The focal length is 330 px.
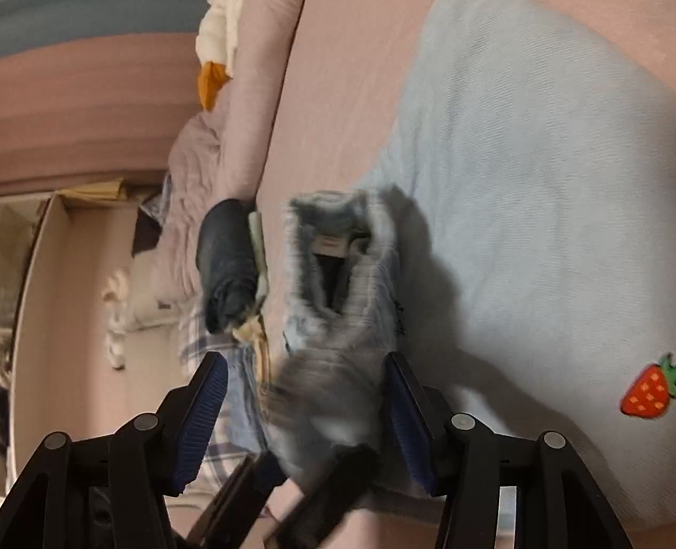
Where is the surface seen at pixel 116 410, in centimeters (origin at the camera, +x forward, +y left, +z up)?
(102.1, 88.6, -56.8)

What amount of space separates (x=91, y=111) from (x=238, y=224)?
3.758 ft

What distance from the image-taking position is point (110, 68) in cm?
88.1

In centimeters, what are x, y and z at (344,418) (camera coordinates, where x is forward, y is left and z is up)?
(11.0, -0.3, -5.2)

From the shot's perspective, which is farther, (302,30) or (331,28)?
(302,30)

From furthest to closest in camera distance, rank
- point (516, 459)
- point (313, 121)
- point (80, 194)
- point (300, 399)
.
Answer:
point (80, 194) → point (313, 121) → point (300, 399) → point (516, 459)

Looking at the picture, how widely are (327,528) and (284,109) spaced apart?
0.487 metres

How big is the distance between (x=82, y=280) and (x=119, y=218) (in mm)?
399

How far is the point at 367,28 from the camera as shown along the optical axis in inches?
7.60

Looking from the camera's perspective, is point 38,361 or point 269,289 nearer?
point 269,289

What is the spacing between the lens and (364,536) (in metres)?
0.198

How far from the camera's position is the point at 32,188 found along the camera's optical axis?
1122 millimetres

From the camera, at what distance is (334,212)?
153 millimetres

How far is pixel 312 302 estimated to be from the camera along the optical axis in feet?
0.435

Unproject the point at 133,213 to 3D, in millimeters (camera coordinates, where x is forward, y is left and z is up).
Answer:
(1464, 1075, 324)

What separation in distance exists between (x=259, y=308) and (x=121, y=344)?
91.5 cm

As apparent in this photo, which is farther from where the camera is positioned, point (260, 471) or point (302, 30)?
point (302, 30)

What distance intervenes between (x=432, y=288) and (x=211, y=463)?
2.256 ft

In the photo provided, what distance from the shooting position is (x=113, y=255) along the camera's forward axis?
1317 millimetres

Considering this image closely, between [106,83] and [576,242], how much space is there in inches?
60.43

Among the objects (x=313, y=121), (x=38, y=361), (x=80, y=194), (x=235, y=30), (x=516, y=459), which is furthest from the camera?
(x=80, y=194)

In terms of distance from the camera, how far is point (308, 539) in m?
0.084

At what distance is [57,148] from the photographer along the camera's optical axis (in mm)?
1042
